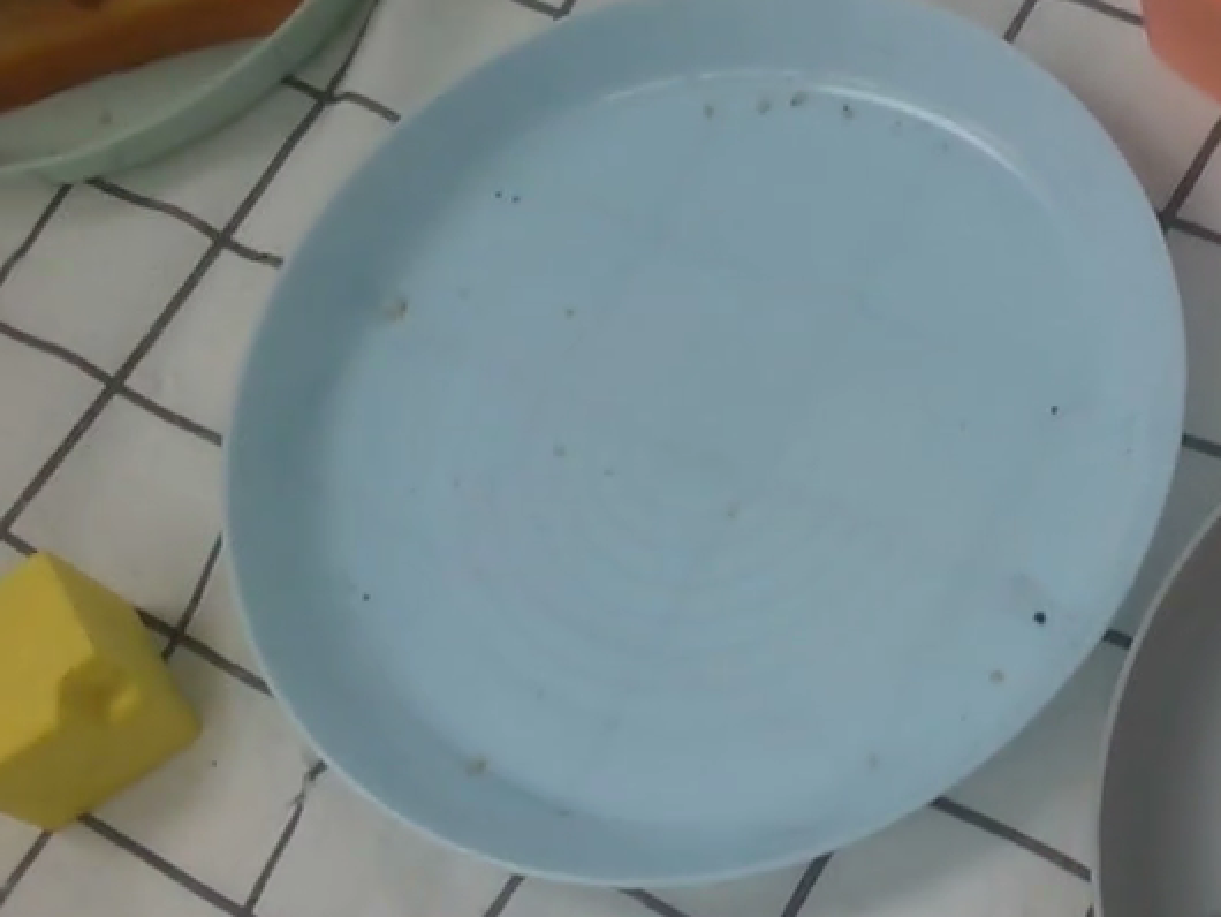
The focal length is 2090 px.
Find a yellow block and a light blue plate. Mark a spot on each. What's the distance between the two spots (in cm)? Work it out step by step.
Yellow block: at (44, 692), depth ≈ 39.3 cm
Light blue plate: at (710, 415), depth ≈ 41.2 cm
Offset across the image ≈ 13.6 cm
Depth offset = 41.2 − 39.3 = 1.9 cm
Distance = √(offset across the image² + depth offset²) = √(13.6² + 1.9²) = 13.7 cm
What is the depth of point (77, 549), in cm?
44.7
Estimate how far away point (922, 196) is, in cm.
41.4
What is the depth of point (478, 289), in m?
0.438
